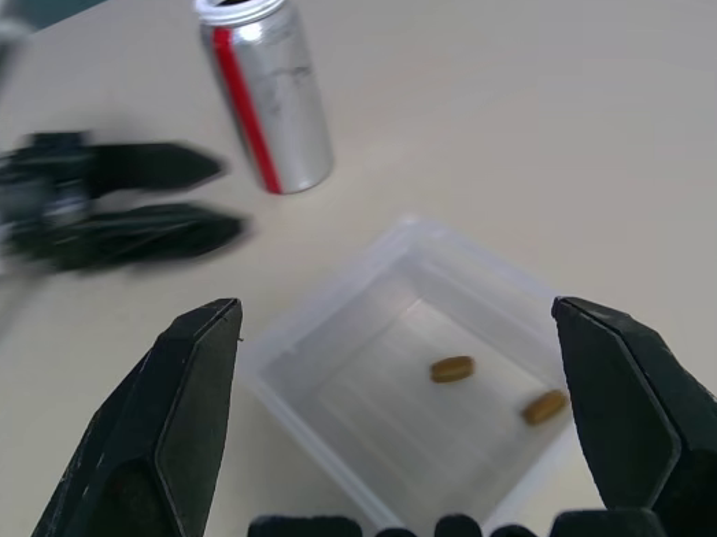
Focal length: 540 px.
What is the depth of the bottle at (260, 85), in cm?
32.5
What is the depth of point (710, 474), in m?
0.075
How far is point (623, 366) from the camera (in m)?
0.093
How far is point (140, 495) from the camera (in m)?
0.075
